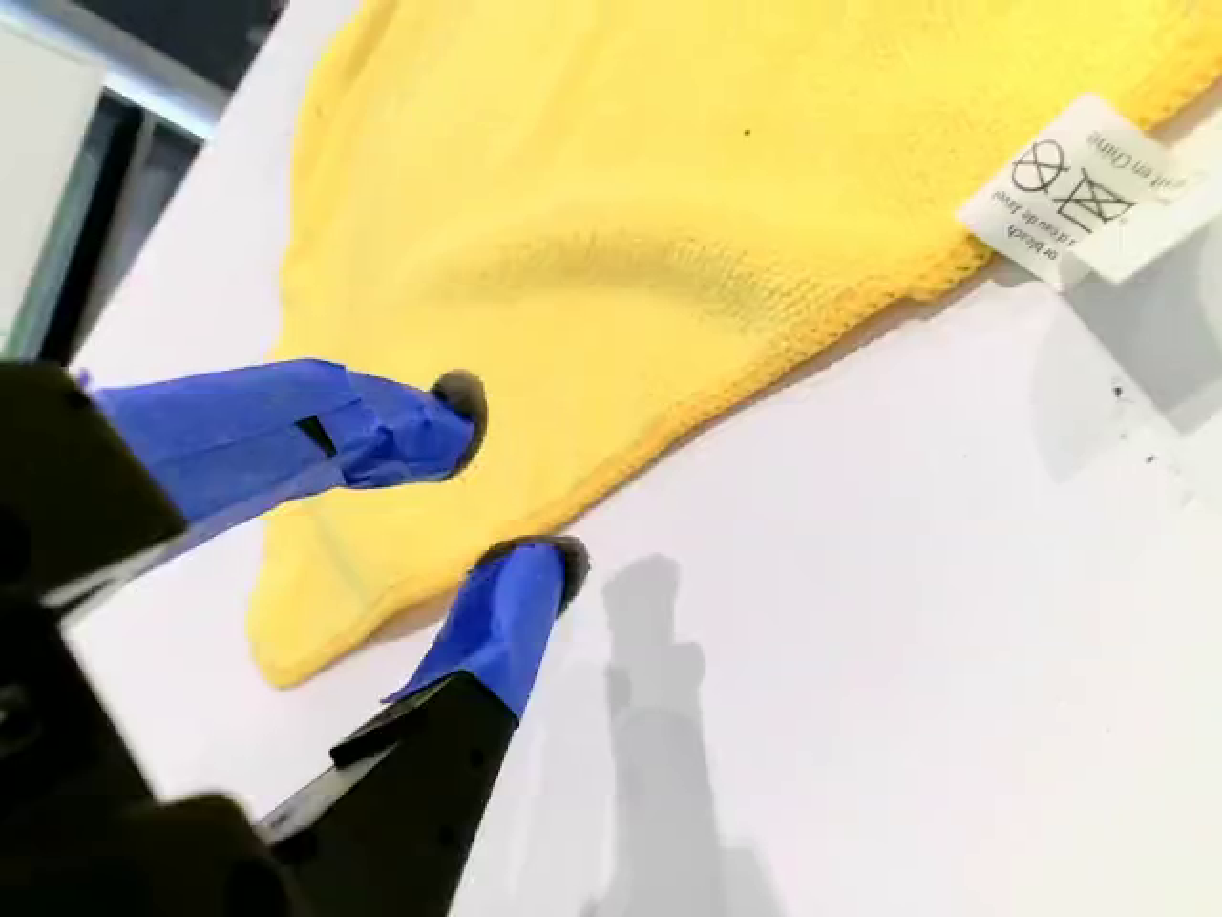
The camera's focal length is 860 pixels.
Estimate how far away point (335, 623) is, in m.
0.247
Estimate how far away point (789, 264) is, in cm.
15.4
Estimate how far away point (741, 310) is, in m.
0.161
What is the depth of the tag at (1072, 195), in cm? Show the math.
True span: about 1.5 cm
Endpoints: (1028, 144), (1103, 231)
Span in the image = sqrt((1103 - 1028)^2 + (231 - 144)^2) = 115 px
Distance = focal length * true span / span in the image = 860 * 1.5 / 115 = 11.2 cm
